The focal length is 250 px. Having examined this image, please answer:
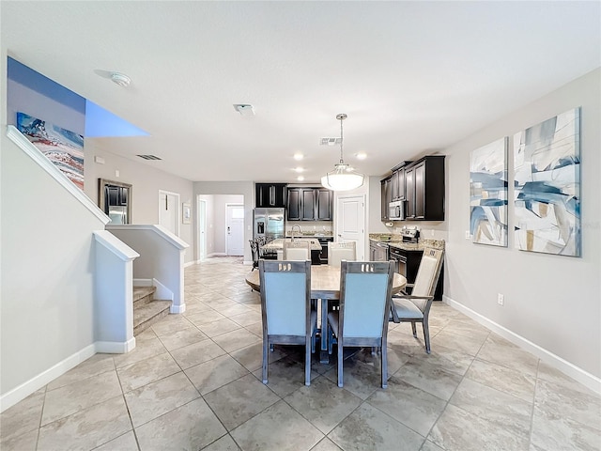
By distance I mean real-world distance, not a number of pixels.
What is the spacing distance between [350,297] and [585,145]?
2.23 metres

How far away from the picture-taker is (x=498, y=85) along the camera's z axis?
2105 millimetres

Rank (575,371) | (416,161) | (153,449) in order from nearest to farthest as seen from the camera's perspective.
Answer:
(153,449) → (575,371) → (416,161)

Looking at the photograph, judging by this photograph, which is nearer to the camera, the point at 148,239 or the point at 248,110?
the point at 248,110

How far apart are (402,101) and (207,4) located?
1.84 metres

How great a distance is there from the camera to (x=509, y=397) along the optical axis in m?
1.81

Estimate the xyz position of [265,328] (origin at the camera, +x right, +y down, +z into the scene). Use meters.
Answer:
(-0.28, 0.82, 1.97)

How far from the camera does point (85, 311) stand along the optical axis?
2.29 meters

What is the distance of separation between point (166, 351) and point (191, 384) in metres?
0.69

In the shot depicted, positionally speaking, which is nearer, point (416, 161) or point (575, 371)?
point (575, 371)

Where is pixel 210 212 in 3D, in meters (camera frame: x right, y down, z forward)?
(-3.26, -0.46, 8.96)

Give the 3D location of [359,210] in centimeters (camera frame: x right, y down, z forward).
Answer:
(160, -40, 670)

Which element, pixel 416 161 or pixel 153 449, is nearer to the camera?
pixel 153 449

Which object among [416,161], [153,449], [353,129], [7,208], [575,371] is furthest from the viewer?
[416,161]

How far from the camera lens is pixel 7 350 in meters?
1.68

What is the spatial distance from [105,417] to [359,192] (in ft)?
20.4

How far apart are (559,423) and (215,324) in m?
3.15

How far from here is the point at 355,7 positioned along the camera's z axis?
136 cm

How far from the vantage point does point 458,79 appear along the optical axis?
6.63ft

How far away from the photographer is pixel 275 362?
2289 millimetres

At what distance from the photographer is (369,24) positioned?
147 centimetres

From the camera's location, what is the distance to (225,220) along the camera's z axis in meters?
9.41

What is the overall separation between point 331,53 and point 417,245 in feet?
12.4
